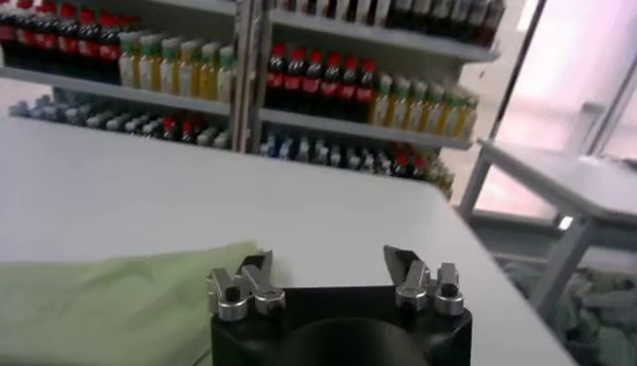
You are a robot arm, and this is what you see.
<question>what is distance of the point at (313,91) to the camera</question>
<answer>1.276 m</answer>
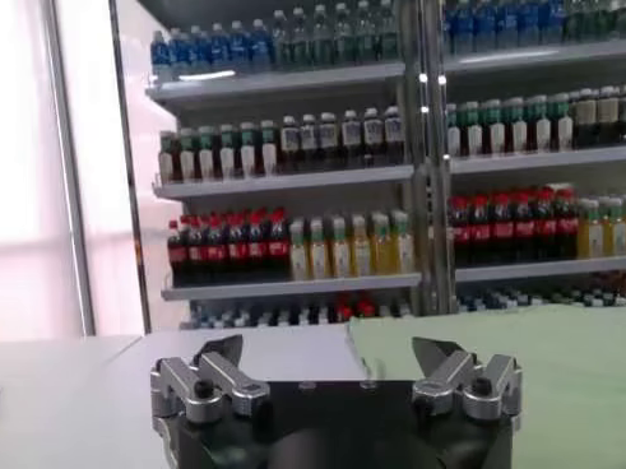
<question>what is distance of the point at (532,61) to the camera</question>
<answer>1.382 m</answer>
